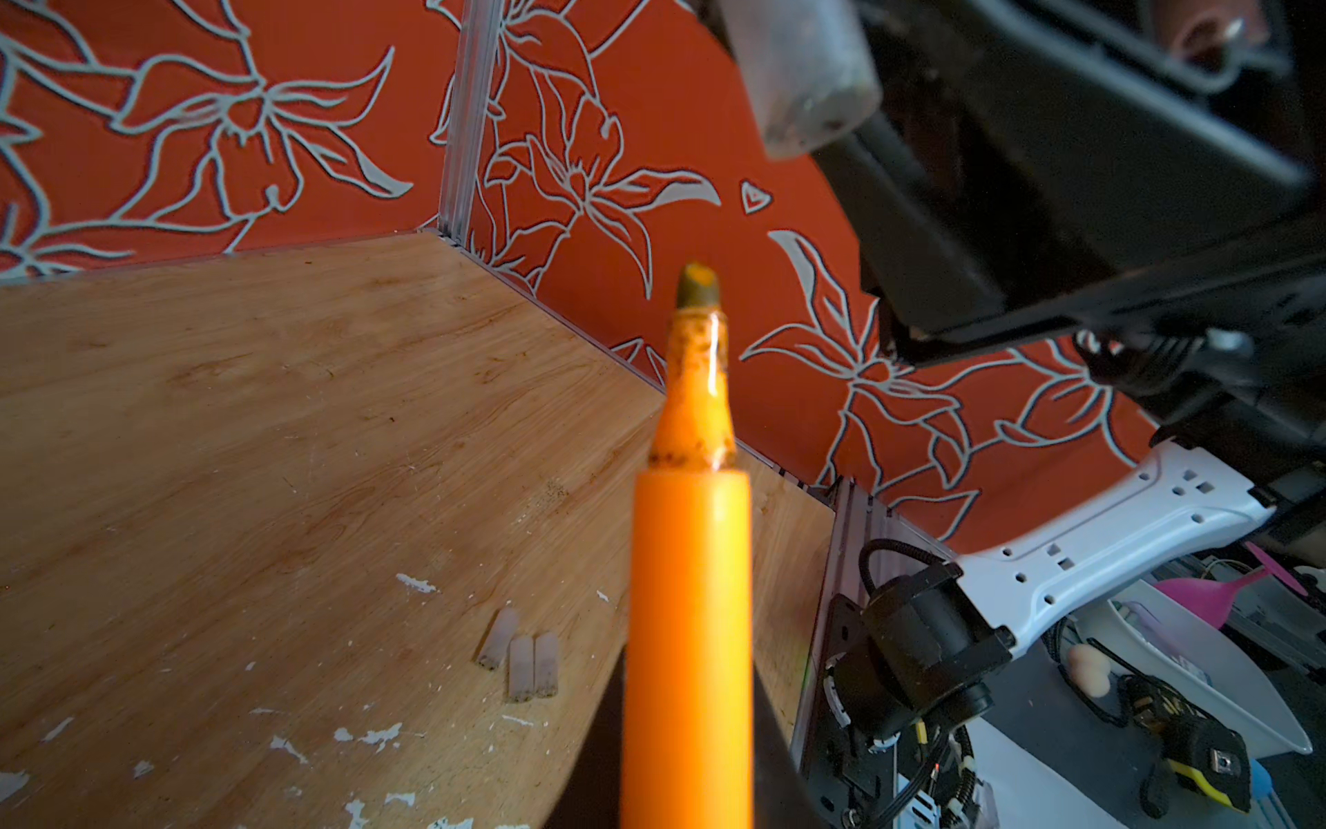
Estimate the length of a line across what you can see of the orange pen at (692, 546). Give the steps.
True size ≈ 1.3 cm
Endpoints: (632, 546), (750, 546)
Size in the image = 750 − 632 = 118 px
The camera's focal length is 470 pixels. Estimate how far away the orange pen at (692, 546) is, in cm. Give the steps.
Depth = focal length × true size ÷ size in the image = 470 × 1.3 ÷ 118 = 5.2 cm
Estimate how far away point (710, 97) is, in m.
0.56
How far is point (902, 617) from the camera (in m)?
0.33
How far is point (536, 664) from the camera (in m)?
0.32
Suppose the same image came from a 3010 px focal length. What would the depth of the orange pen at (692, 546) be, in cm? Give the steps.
Depth = focal length × true size ÷ size in the image = 3010 × 1.3 ÷ 118 = 33.2 cm
